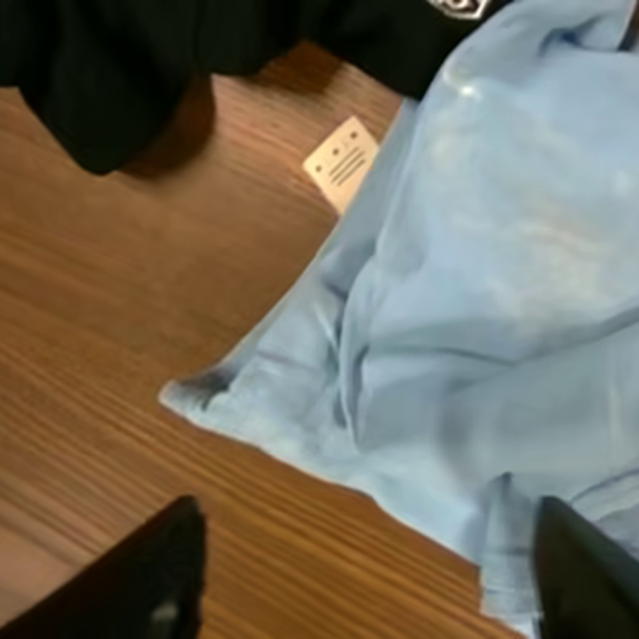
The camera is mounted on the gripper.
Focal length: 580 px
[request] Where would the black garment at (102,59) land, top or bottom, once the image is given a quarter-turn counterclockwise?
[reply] bottom
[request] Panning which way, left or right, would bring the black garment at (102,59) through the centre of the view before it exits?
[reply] left
